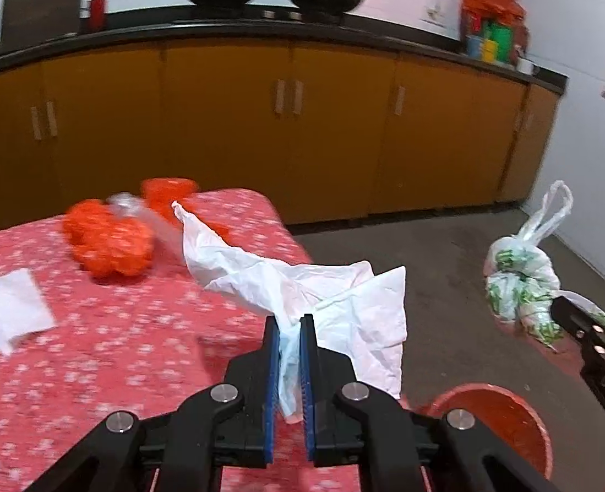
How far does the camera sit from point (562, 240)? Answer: 1.508 meters
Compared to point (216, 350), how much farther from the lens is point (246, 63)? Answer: 0.596 meters
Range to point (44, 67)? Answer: 0.650 meters
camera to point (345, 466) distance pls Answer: 0.204 meters
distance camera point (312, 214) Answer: 1.281 meters
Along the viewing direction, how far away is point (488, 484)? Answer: 0.046 meters
